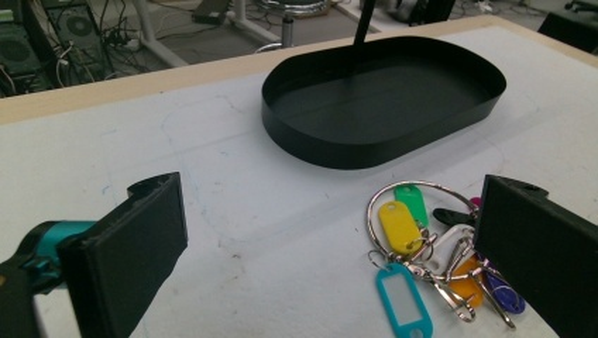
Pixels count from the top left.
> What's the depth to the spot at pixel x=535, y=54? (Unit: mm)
It's roughly 486 mm from the lens.
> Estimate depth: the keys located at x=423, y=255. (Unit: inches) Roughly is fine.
About 8 in.
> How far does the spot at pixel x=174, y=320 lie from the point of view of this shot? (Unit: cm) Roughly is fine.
It's roughly 17 cm from the lens.
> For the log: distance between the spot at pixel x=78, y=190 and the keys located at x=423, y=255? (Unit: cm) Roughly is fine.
approx 26 cm
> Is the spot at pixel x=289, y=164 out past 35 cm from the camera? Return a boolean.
False
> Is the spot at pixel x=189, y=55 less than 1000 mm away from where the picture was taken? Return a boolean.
False
